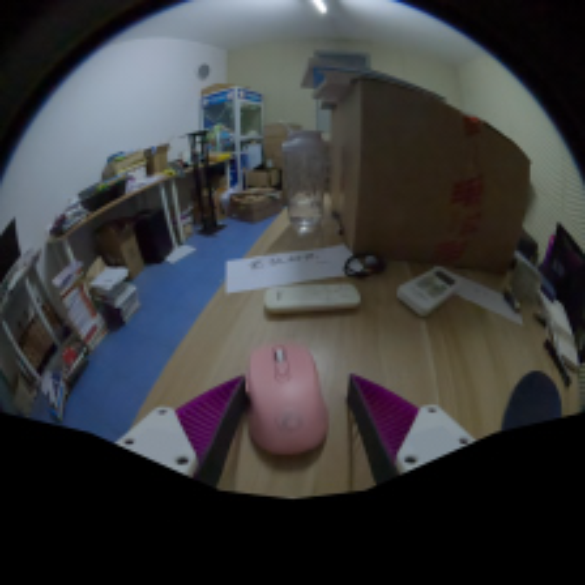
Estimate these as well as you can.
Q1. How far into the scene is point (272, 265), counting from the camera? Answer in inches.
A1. About 14.8 inches

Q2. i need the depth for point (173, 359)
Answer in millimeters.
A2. About 224 millimeters

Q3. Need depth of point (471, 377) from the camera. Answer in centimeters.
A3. About 18.6 centimeters

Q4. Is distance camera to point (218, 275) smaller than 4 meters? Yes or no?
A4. Yes

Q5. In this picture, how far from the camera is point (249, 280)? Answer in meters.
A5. About 0.341 meters

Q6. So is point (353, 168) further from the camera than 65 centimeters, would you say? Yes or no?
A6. No

